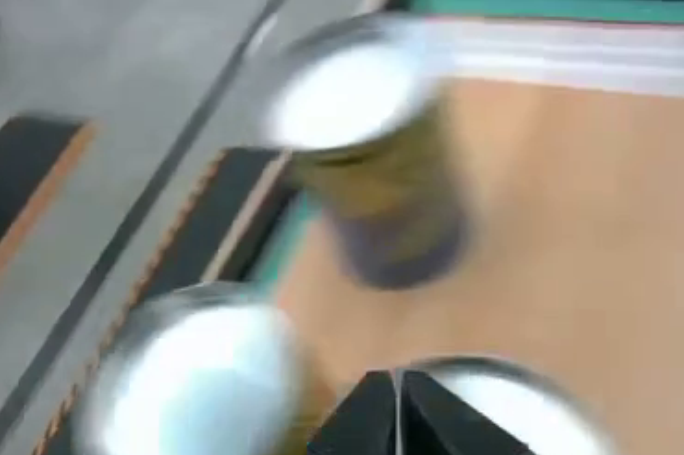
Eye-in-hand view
Measured along its longest side, the can at 355,110 is about 11.1 cm.
The camera sees the can at 355,110 at a depth of 20.8 cm.
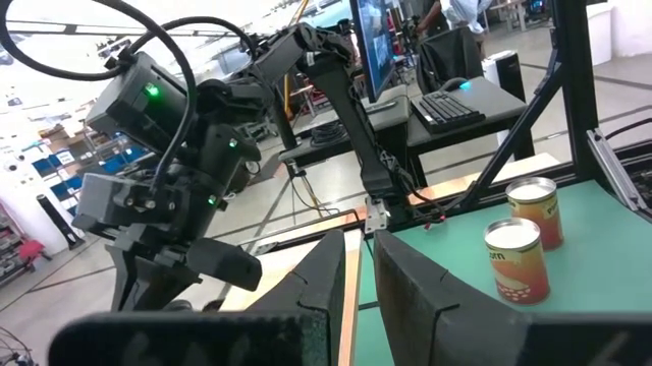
The camera sees the can at 512,238 at a depth of 42.6 cm.
